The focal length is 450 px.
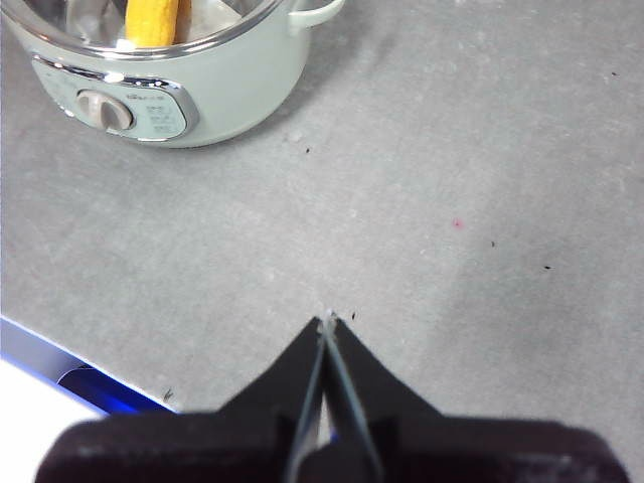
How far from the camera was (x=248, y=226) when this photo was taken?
41.1cm

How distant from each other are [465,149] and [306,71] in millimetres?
180

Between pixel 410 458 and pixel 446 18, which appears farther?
pixel 446 18

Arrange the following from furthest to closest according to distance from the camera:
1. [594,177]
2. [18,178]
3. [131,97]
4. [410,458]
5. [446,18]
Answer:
[446,18]
[594,177]
[18,178]
[131,97]
[410,458]

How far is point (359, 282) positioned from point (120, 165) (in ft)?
0.802

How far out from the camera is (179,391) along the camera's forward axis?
0.364 meters

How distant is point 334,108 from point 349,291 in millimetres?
188

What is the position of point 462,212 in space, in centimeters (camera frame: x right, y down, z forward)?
(12.6, -2.6, 43.1)

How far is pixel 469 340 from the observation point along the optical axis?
1.292ft

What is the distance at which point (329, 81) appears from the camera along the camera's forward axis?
0.466 metres

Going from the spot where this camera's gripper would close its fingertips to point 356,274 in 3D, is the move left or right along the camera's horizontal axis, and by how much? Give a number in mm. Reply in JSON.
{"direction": "right", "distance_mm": 24}

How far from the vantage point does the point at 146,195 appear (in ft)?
1.353

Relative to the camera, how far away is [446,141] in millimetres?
454

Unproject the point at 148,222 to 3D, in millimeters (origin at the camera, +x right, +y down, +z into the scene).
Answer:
(-162, -15, 405)

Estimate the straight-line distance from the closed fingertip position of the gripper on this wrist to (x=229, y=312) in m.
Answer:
0.269

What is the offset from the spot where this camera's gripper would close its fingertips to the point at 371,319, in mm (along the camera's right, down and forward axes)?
(36, 43, 260)

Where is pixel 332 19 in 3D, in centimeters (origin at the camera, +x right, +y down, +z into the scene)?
(0.3, -23.8, 49.1)

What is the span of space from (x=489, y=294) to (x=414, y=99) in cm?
21.0

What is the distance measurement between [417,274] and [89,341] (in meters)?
0.281

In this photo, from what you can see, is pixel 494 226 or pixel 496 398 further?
pixel 494 226

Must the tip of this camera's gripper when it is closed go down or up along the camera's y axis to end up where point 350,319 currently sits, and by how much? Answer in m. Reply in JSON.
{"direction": "down", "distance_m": 0.043}

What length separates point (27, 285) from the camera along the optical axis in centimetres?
38.0

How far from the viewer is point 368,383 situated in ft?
0.294

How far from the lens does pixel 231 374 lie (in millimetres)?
371

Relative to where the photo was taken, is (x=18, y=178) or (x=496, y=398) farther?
(x=18, y=178)

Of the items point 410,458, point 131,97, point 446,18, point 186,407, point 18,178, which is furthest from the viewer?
point 446,18

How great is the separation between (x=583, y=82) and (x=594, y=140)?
0.071 m
